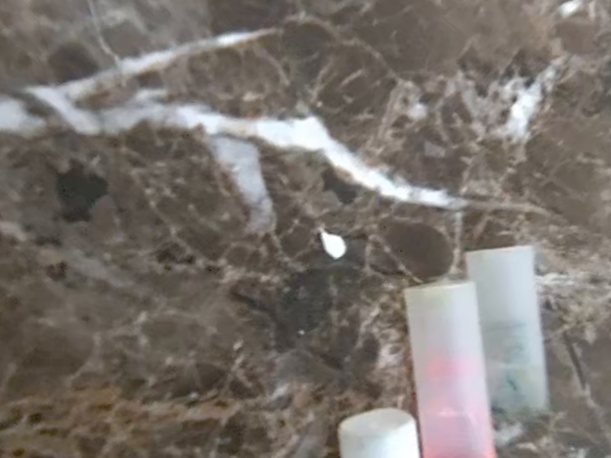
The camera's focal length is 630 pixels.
Looking through the camera, the pink-tinted cap @ <451, 377> is about 13.0 centimetres away.
Going straight from the point at <490, 177> to the pink-tinted cap @ <451, 377> covers 5.0 centimetres.
Between the point at <592, 107> and the point at <210, 407>, the nearer to the camera turns out to be the point at <210, 407>.
The distance between the lens and the point at <404, 50> is 14.5 centimetres.
Of the point at <25, 17> and the point at <438, 121>, the lower depth value goes to the point at <25, 17>.
The direct distance between the point at <543, 142> and the point at <210, 407> works out to 10.7 centimetres.
The estimated depth of the point at <543, 142> from the camera is 16.4 centimetres.
The distance separating the point at <25, 17> and the point at <438, 121> is roughly 8.8 centimetres.
